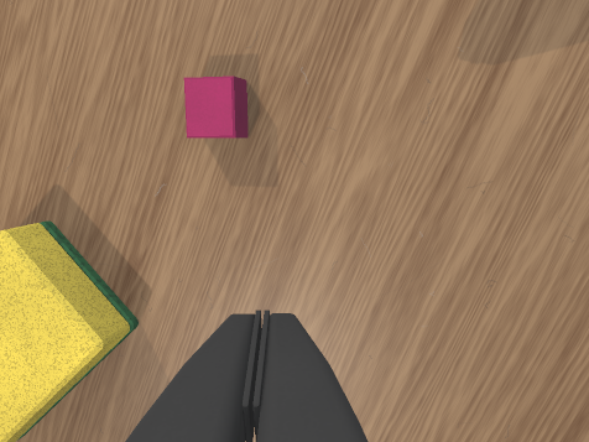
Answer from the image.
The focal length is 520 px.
depth to the sponge at pixel 16,338 ... 233 millimeters
depth to point 297,30 ... 209 millimeters
depth to the block at pixel 215,107 ... 207 millimeters
depth to point 437,341 ... 213 millimeters
